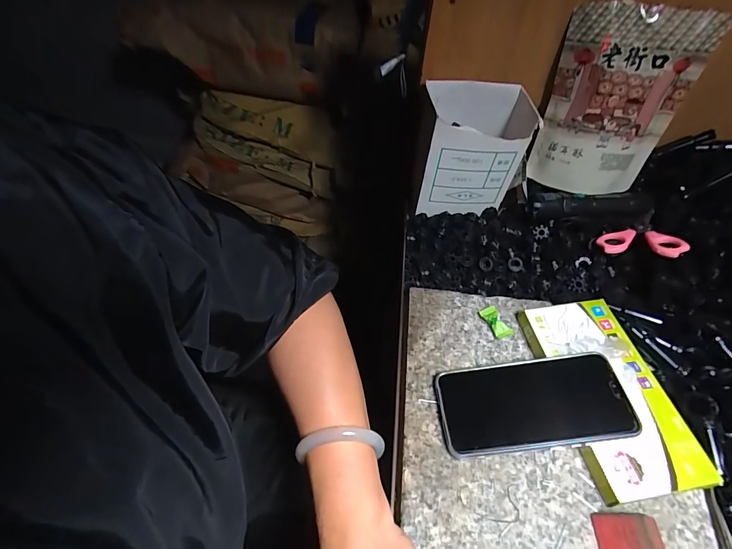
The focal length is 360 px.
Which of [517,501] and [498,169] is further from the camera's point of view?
[498,169]

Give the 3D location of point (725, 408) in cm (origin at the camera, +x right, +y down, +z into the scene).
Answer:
(30.9, 11.6, 31.2)

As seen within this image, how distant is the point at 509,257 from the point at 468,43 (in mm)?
304

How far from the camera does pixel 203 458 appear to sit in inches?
10.50

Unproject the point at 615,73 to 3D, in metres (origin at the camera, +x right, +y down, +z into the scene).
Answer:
(0.266, -0.214, 0.388)

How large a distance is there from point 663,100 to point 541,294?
0.248 meters

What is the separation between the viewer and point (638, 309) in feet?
1.317

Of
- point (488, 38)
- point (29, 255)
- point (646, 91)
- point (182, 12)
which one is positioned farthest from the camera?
point (182, 12)

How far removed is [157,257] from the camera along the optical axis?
0.187 meters

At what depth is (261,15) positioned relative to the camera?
765mm

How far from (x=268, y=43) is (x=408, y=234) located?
25.30 inches

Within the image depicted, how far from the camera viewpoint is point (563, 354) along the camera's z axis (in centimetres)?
35.3

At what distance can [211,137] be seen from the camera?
110.7 centimetres

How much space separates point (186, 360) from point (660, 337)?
0.451 metres

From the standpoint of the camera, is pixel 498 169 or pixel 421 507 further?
pixel 498 169

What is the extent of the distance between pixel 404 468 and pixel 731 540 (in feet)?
0.848

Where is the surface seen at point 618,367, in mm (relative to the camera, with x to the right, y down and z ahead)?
(235, 87, 338)

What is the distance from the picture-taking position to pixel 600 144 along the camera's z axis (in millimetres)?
428

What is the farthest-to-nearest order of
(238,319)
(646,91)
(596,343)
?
(646,91)
(596,343)
(238,319)

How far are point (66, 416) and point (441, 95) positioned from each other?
458mm

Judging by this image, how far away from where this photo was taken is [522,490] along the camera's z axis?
0.298m

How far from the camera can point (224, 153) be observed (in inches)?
45.11

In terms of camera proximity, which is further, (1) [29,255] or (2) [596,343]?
(2) [596,343]
